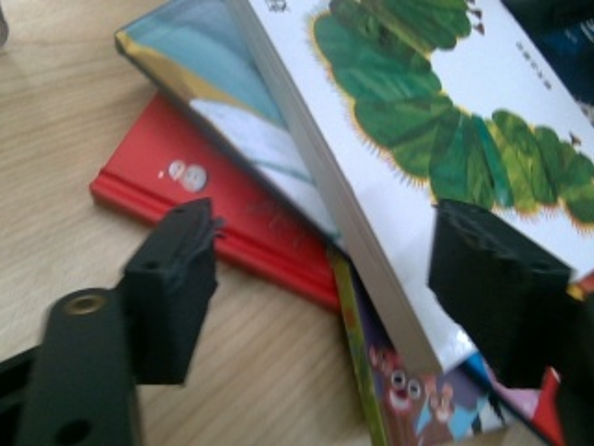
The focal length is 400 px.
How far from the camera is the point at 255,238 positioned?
14.0cm

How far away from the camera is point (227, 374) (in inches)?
5.16

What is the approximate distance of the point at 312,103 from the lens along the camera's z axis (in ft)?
0.43

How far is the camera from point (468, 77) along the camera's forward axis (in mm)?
159

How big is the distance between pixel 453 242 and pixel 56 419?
0.243ft

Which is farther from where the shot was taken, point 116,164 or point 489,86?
point 489,86

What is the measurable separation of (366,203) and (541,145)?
85 mm

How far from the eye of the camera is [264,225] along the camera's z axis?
0.14 m

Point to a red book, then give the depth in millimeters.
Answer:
[238,212], 141 millimeters

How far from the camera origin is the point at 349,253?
0.13m

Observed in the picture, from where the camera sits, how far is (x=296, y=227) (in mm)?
146

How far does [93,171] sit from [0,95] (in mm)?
42

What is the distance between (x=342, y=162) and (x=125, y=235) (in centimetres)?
7.7

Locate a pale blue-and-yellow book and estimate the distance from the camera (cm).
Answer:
[210, 78], 13.5 cm

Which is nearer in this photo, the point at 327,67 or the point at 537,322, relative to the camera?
the point at 537,322

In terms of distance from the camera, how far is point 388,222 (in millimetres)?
122

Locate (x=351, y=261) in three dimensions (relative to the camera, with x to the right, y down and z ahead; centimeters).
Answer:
(1.8, 1.3, 13.6)

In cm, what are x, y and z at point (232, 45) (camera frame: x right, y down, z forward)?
(-2.3, -6.4, 14.4)
